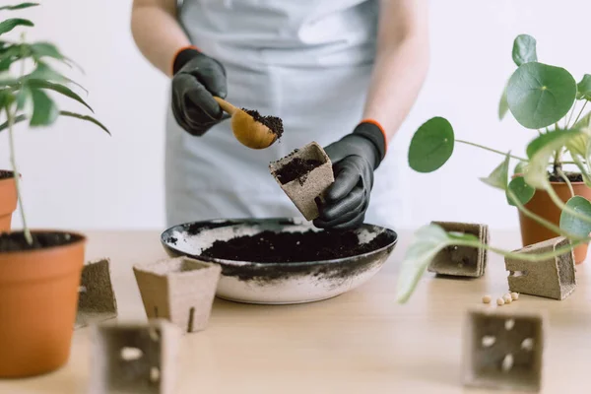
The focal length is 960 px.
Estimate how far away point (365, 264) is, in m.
1.059
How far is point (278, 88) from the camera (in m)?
1.569
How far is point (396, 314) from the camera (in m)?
1.060
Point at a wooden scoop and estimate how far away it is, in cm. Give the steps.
Position in the image: (247, 127)
Opposite edges: (214, 98), (269, 146)
Size in the image = sqrt((269 - 214)^2 + (146 - 98)^2) = 73 px
Real size ≈ 9.3 cm
Distance from the camera = focal length * real size / size in the image = 960 * 9.3 / 73 = 122.3 cm
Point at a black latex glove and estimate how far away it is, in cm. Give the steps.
Position in the image: (351, 177)
Opposite edges: (334, 229), (369, 123)
Size in the image = sqrt((369 - 334)^2 + (229 - 123)^2) = 112 px
Real size ≈ 14.3 cm
Distance from the camera = focal length * real size / size in the image = 960 * 14.3 / 112 = 122.6 cm
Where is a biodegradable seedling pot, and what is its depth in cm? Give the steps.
Position in the image: (178, 291)
Opposite edges: (135, 277), (213, 301)
Size in the image = sqrt((213 - 135)^2 + (301 - 277)^2) = 82 px
Real size ≈ 8.2 cm
Distance from the camera = focal length * real size / size in the image = 960 * 8.2 / 82 = 96.0 cm
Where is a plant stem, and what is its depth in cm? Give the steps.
Position in the image: (17, 175)
Opposite edges: (6, 107), (30, 244)
Size in the image = sqrt((30 - 6)^2 + (244 - 107)^2) = 139 px
Real size ≈ 12.9 cm
Distance from the camera = focal length * real size / size in the image = 960 * 12.9 / 139 = 89.1 cm
